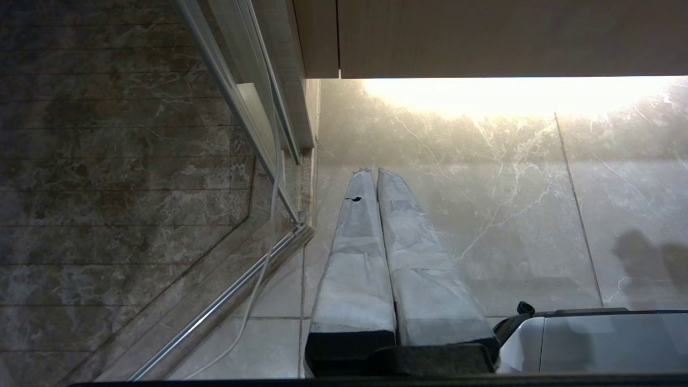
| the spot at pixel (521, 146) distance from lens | 82 cm |
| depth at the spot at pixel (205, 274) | 68 cm |
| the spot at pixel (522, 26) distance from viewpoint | 51 cm |
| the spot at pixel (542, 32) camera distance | 52 cm |
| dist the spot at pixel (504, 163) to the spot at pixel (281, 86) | 54 cm |
